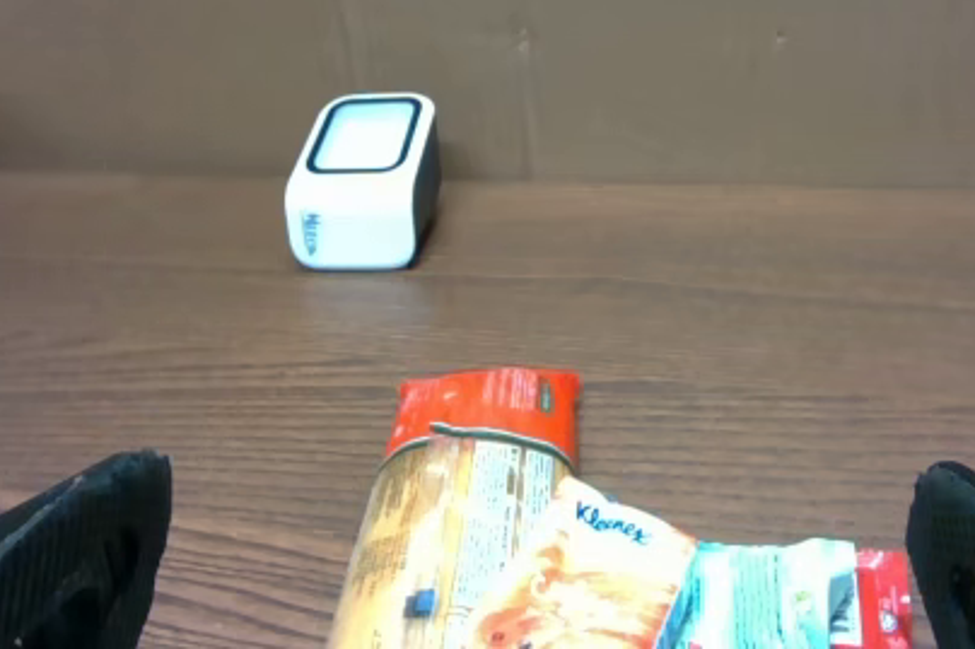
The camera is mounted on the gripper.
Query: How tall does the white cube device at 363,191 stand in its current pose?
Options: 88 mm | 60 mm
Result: 88 mm
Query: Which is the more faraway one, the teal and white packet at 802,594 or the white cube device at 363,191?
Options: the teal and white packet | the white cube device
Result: the white cube device
